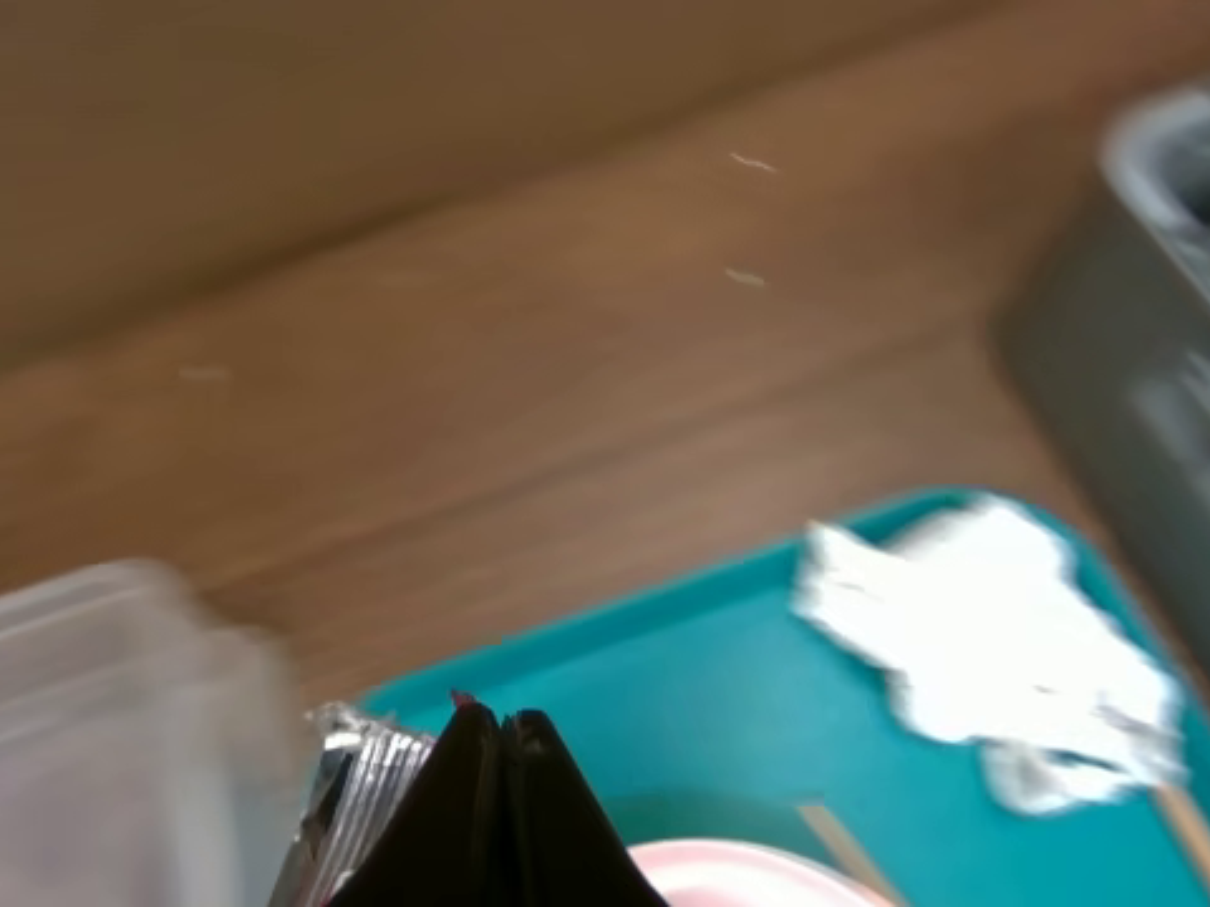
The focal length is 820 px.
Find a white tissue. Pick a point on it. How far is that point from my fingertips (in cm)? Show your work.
Where the fingertips would meet: at (495, 744), depth ~ 9.5 cm
White tissue: at (1019, 676), depth ~ 26.8 cm
Ahead = object depth - fingertip depth = 26.8 - 9.5 = 17.3 cm
Right of the fingertips ~ 17.1 cm
Down from the fingertips ~ 3.9 cm
Distance = sqrt(ahead**2 + right**2 + down**2) = sqrt(17.3**2 + 17.1**2 + 3.9**2) = 24.6 cm
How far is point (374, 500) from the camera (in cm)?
37.6
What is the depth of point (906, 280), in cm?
36.5
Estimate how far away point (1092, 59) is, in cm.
39.0
